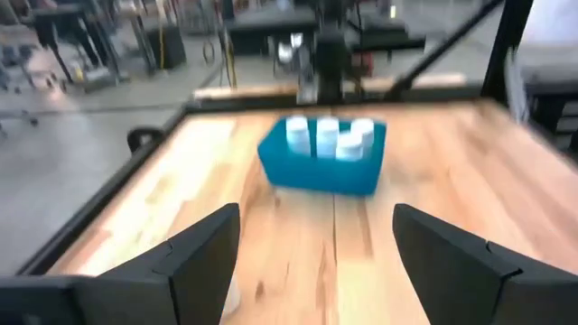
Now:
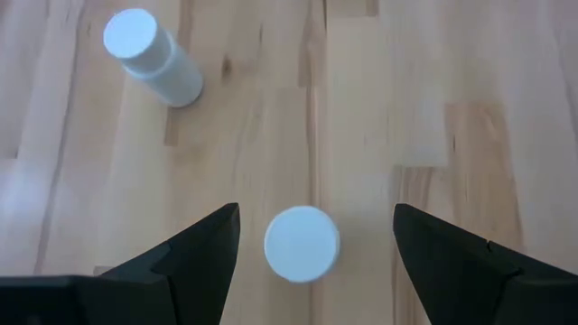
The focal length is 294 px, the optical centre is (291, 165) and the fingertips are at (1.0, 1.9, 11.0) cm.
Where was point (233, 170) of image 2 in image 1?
out of view
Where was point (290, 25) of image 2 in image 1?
[310, 261]
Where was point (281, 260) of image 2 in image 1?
out of view
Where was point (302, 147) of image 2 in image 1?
out of view
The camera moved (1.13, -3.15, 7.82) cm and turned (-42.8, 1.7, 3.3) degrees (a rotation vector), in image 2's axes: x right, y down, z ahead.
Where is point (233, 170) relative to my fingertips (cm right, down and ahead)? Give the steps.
Match in image 1: out of view, so can't triangulate
Depth by eye ≈ 23.2 cm
Right of the camera = (x - centre x) × depth / focal length = (233 - 291) × 23.2 / 294 = -4.6 cm
Down from the camera = (y - centre y) × depth / focal length = (170 - 165) × 23.2 / 294 = 0.4 cm
From the fingertips = (right, down, depth) - fingertips = (-4.6, 0.4, 23.2) - (1.0, 1.9, 11.0) = (-5.6, -1.5, 12.2) cm
Between the fingers? no
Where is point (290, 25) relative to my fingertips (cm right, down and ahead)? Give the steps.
Match in image 1: (310, 261)
Lens distortion: small
With the camera's turn undone = (310, 261) rotated by (42.8, -1.7, -3.3) degrees = (300, 29)
Parallax in x = 300 - 290 = 10 px
Pixels from centre = 300 - 291 = 9 px
Depth = (focal length × move right - pixels from centre × move ahead) / parallax = (294 × 1.13 - 9 × 7.82) / 10 = (332.22 - 70.38) / 10 = 261.84 / 10 = 26.2 cm
Right of the camera = (x - centre x) × depth / focal length = (290 - 291) × 26.2 / 294 = -0.1 cm
Down from the camera = (y - centre y) × depth / focal length = (25 - 165) × 26.2 / 294 = -12.5 cm
From the fingertips = (right, down, depth) - fingertips = (-0.1, -12.5, 26.2) - (1.0, 1.9, 11.0) = (-1.1, -14.4, 15.2) cm
Between the fingers? no
